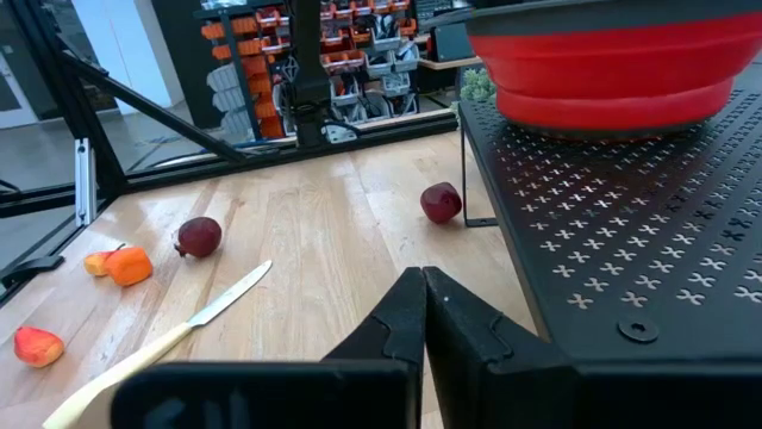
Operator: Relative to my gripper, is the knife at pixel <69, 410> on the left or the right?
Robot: Compared with the jaws, the knife at pixel <69, 410> is off to the left.
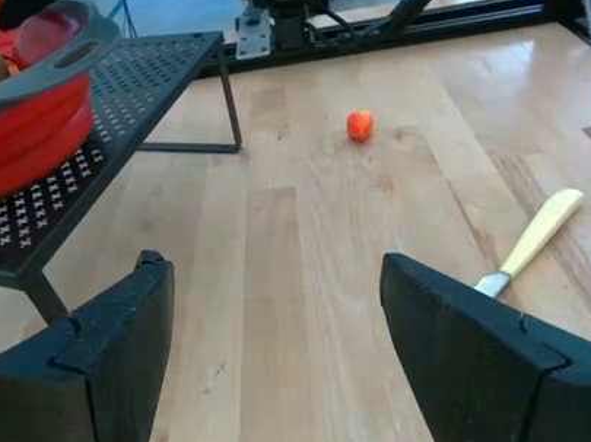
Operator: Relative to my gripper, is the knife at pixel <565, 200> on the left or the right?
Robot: Compared with the jaws, the knife at pixel <565, 200> is off to the right.
